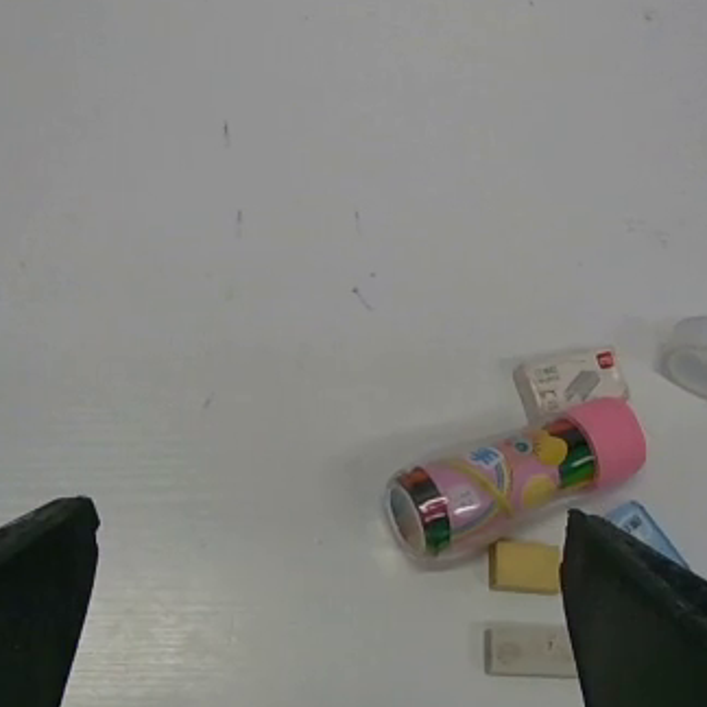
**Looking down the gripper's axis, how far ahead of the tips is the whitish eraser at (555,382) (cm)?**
21.5 centimeters

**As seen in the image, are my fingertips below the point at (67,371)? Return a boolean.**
true

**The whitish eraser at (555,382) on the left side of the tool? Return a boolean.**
false

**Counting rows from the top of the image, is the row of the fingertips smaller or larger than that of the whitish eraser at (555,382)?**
larger

